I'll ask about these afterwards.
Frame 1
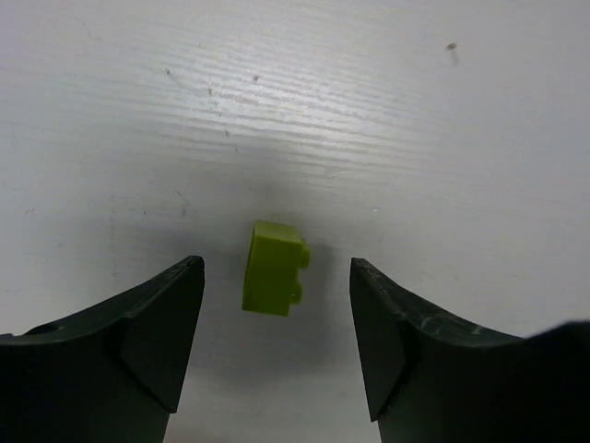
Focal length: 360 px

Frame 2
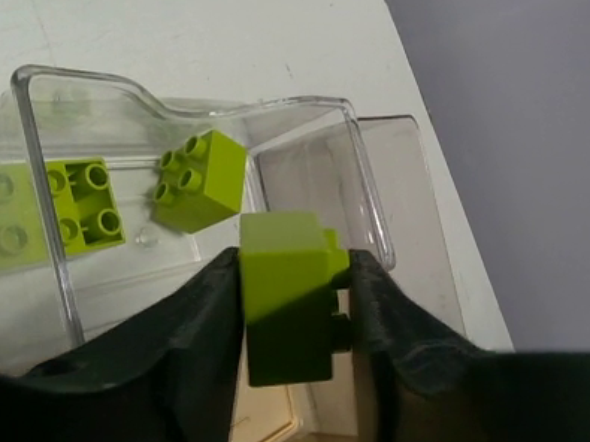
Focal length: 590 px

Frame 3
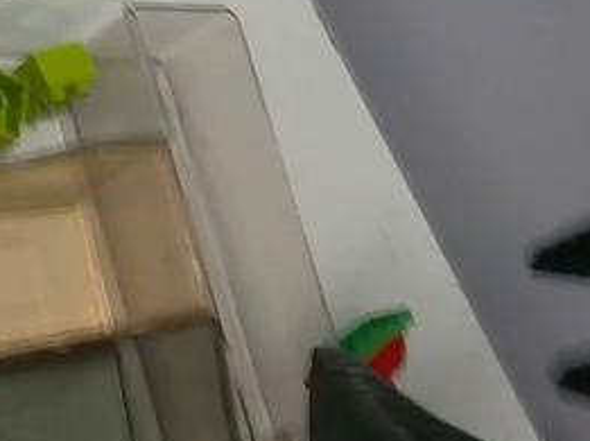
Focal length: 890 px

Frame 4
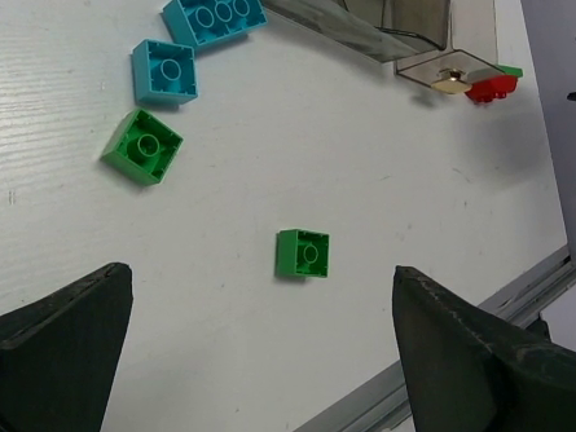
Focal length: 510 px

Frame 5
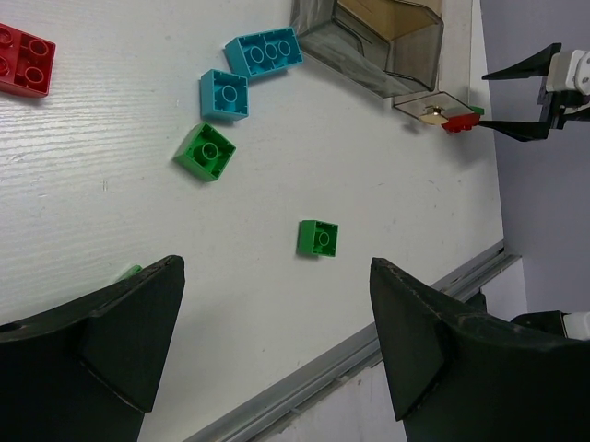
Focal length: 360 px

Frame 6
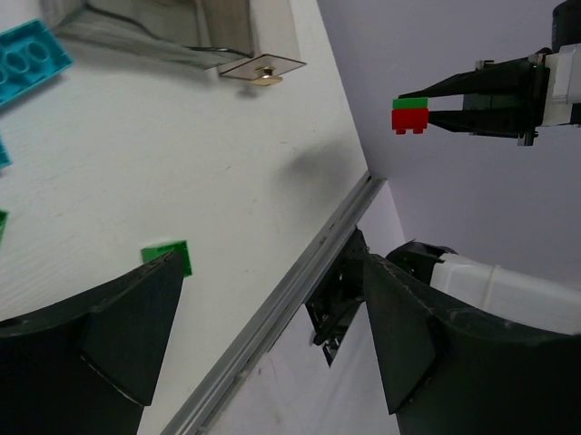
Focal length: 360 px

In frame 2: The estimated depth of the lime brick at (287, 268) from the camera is 126 millimeters.
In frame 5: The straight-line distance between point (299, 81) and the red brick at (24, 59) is 224 millimeters.
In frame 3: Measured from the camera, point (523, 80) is 648 millimeters away.
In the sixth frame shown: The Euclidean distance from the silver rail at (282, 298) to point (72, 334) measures 386 millimeters.
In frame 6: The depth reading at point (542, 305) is 392 millimeters.
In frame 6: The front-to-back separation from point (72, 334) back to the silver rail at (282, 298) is 376 millimeters.
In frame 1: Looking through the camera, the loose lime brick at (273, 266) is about 142 millimeters away.
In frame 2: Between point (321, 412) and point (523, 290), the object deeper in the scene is point (523, 290).
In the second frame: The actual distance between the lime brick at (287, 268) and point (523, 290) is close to 527 millimeters.
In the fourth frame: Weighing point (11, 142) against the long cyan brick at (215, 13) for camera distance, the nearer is point (11, 142).
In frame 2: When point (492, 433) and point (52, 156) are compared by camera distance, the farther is point (52, 156).
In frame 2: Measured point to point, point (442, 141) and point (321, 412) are 337 millimeters apart.
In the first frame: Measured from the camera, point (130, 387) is 83 millimeters away.
